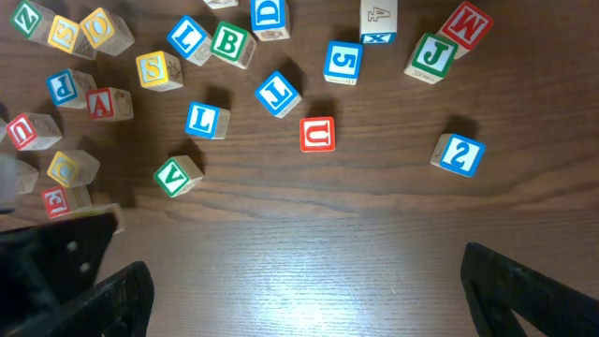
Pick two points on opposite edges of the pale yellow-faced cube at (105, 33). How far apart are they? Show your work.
True size: about 4.0 cm
Opposite edges: (92, 44), (122, 20)
Size in pixels = sqrt((122 - 92)^2 + (44 - 20)^2) = 38 px
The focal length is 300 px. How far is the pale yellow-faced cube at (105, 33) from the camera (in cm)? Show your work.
Depth = focal length * true size / size in pixels = 300 * 4.0 / 38 = 31.6 cm
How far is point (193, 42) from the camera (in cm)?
28.2
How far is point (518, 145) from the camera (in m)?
0.274
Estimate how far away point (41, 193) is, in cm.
32.2
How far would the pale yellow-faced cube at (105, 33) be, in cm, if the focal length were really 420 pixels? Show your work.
Depth = focal length * true size / size in pixels = 420 * 4.0 / 38 = 44.2 cm
